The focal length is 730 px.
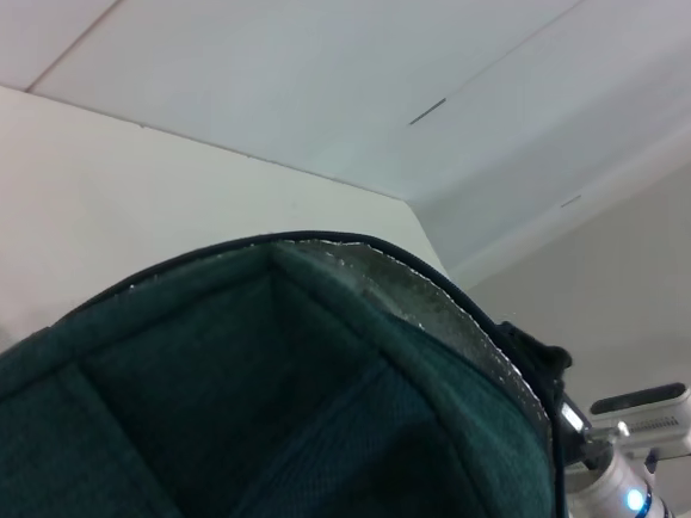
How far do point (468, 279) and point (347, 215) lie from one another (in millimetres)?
880

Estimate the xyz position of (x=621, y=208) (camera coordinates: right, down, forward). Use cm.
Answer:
(57.0, -10.5, 152.4)

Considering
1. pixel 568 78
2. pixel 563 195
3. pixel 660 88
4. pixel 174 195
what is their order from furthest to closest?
pixel 563 195 > pixel 660 88 > pixel 568 78 > pixel 174 195

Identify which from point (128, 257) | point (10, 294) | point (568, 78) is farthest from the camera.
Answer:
point (568, 78)

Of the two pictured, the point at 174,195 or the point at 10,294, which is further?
the point at 174,195

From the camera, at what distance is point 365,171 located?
78.3 cm

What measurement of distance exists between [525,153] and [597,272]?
67.4 centimetres

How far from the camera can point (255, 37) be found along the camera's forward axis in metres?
0.481

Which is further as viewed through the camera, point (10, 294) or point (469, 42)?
point (469, 42)

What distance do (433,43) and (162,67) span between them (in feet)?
0.757

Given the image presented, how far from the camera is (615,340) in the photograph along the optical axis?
5.074 feet

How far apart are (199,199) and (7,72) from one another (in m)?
0.161

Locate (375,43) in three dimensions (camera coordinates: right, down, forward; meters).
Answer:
(0.023, -0.163, 0.552)

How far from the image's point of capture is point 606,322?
1551mm

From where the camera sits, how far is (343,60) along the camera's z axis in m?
0.554

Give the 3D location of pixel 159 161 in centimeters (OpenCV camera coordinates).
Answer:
(-13.2, -6.9, 51.6)

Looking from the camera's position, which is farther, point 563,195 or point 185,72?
point 563,195

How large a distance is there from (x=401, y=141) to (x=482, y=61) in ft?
0.414

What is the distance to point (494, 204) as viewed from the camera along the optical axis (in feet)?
3.717

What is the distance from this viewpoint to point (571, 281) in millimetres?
1572

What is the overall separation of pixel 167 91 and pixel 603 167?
89.8 centimetres

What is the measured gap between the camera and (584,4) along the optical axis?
646 millimetres

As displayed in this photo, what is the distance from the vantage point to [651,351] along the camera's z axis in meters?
1.523
